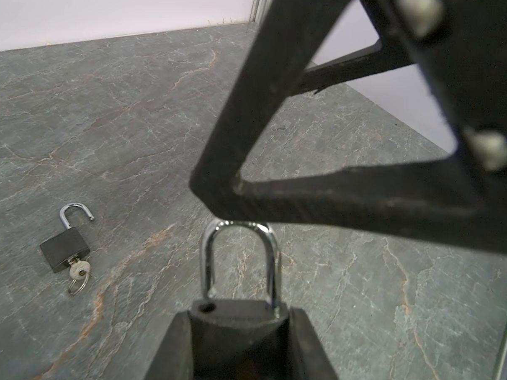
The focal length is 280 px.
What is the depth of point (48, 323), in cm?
22.6
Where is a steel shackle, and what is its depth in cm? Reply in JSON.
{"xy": [275, 280], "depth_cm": 8.9}
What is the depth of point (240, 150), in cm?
6.1
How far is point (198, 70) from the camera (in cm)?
53.7
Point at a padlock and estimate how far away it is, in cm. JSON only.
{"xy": [238, 328], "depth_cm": 8.1}
